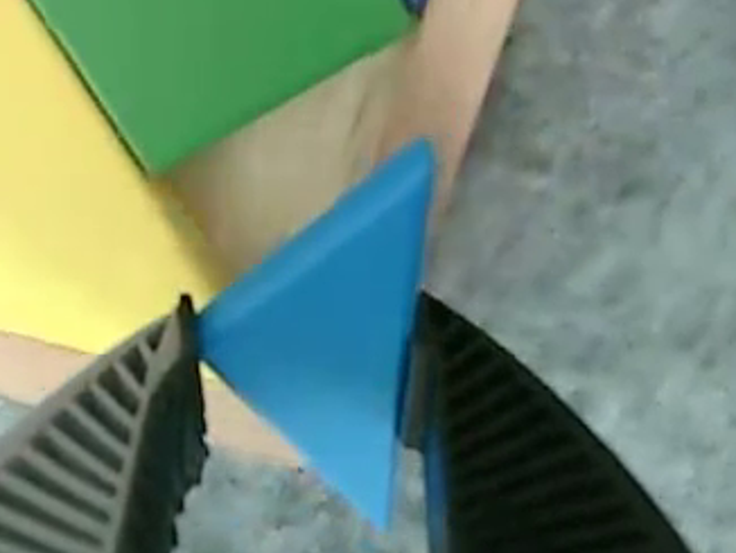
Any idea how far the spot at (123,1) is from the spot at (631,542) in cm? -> 7.2
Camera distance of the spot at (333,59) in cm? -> 11.0
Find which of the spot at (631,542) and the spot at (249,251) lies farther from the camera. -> spot at (249,251)
